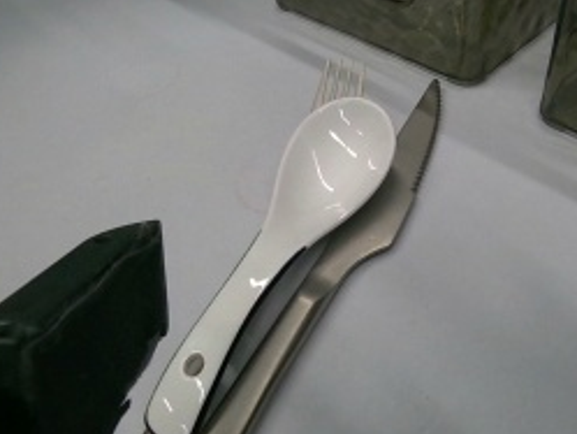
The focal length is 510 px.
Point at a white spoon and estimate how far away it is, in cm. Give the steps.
Location: (339, 149)
Endpoints: (146, 411), (377, 105)
Span in the image = sqrt((377 - 146)^2 + (411 - 105)^2) = 383 px
Real span: about 13.1 cm
Depth = focal length * real span / span in the image = 510 * 13.1 / 383 = 17.4 cm
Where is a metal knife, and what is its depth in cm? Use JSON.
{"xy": [364, 237], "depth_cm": 18.2}
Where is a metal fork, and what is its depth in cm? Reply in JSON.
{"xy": [344, 75], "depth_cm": 25.3}
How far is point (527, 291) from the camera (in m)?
0.161
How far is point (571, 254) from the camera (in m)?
0.168
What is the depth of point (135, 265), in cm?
7.3
